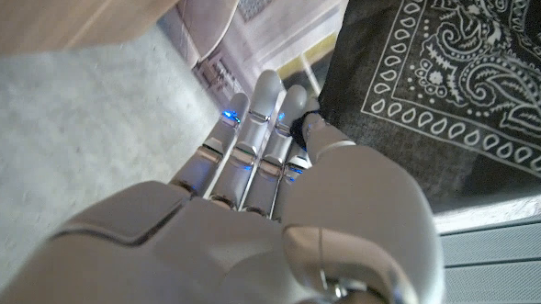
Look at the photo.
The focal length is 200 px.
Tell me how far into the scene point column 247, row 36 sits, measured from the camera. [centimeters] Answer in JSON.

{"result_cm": 51.8}

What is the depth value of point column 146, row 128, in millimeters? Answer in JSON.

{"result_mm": 506}

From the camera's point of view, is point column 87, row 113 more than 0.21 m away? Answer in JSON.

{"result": true}

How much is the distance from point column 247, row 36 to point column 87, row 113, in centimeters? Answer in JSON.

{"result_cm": 36.9}

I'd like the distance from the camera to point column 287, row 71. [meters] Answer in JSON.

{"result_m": 0.542}

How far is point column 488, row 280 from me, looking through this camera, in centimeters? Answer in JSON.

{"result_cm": 97.6}

